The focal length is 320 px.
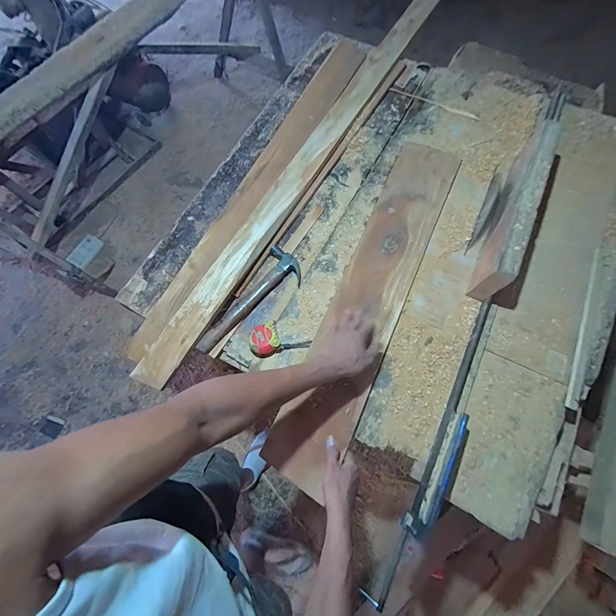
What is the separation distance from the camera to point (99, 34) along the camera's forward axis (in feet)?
3.908

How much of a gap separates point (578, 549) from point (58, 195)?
249.3 cm

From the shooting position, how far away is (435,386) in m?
0.738

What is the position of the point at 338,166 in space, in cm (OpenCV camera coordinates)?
(9.0, -42.3, 94.8)

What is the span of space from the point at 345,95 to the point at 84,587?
1.145 metres

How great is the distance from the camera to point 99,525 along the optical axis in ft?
0.780

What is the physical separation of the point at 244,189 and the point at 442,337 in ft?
2.097

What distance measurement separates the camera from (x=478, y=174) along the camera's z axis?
2.959 feet

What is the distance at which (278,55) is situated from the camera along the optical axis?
5.686 feet

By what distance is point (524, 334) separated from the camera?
763 millimetres

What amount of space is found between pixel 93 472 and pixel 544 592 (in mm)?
1637

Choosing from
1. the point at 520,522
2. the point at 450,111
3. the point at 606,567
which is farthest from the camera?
the point at 606,567

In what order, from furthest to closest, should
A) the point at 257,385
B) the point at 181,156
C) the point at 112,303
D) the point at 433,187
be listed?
1. the point at 181,156
2. the point at 112,303
3. the point at 433,187
4. the point at 257,385

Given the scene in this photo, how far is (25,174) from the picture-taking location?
164.9 cm

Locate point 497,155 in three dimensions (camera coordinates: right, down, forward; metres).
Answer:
(0.541, -0.437, 0.925)

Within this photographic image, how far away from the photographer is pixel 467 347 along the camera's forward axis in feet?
2.440

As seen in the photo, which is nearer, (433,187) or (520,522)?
(520,522)

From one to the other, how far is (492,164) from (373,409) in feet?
2.486

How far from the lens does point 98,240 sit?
5.400ft

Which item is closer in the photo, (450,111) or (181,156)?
(450,111)

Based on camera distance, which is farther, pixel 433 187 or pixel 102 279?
pixel 102 279

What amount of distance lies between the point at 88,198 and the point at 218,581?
2042 mm

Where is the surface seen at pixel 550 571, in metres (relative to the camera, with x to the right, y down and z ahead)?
(0.867, 0.945, 1.183)
